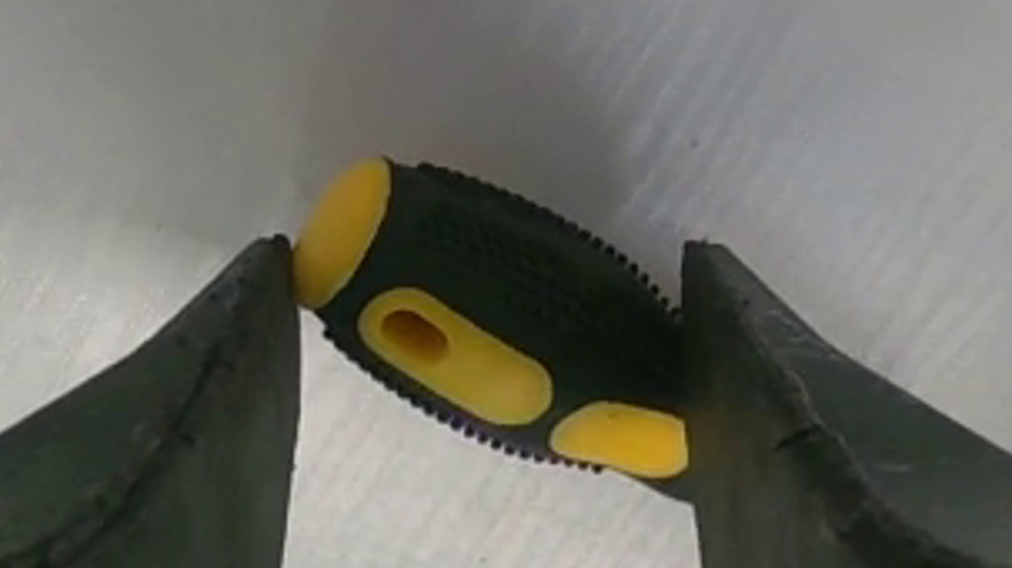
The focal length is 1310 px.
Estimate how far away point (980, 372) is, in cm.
17.5
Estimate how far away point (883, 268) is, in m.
0.168
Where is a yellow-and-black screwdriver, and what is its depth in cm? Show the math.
Position in the image: (495, 315)
Edges: (460, 430), (565, 220)
Apparent size = sqrt((565 - 460)^2 + (430 - 220)^2) = 235 px
Actual size: about 2.6 cm
Depth = focal length * actual size / apparent size = 1310 * 2.6 / 235 = 14.5 cm
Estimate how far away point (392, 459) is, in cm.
16.7
